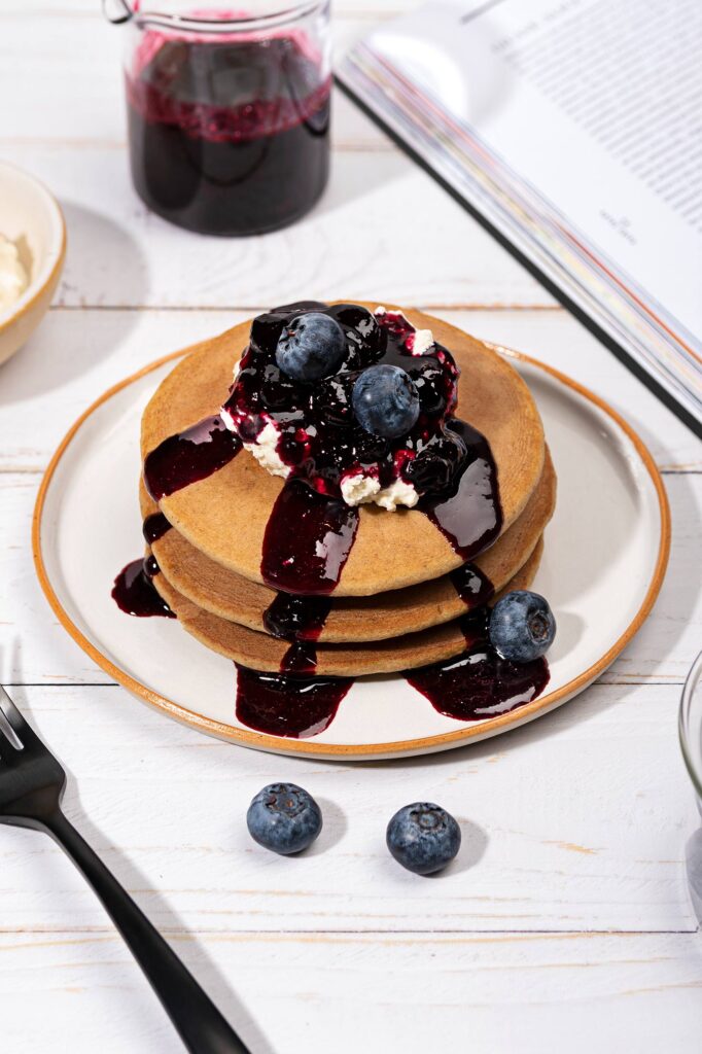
- What is the longest measurement of the white ceramic plate, in centimeters? Return JSON.
- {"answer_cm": 16.7}
- Let's figure out how wide the fresh blueberry at (283, 818) is. Answer in centimeters. Return JSON.
- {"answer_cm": 1.8}
- What is the depth value of the fresh blueberry at (283, 818), in centimeters? Return JSON.
- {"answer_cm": 43.1}
- Could you estimate how far the pancake at (354, 610) is from the camera, in centimeters? Return JSON.
- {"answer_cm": 45.3}
- Not the length, the width: how wide is the stack of pancakes, in centimeters? Return JSON.
- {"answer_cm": 10.1}
- What is the Euclidean distance between the stack of pancakes at (387, 545) and the pancake at (354, 610), in centimeters? Return JSON.
- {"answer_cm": 1.9}
